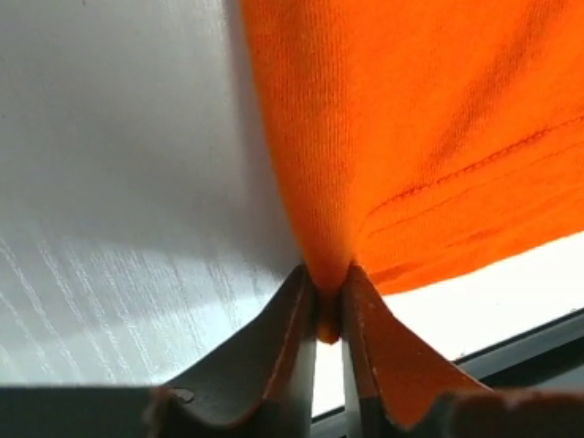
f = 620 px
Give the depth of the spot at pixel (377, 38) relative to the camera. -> Approx. 0.116m.
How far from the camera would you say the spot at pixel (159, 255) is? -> Approx. 0.131m.
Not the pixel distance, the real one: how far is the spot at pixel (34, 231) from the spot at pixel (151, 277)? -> Approx. 0.027m.
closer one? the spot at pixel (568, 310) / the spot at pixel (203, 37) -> The spot at pixel (203, 37).
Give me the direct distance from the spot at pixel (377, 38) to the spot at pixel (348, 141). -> Approx. 0.021m.
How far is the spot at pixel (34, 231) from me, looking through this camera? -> Approx. 0.117m.
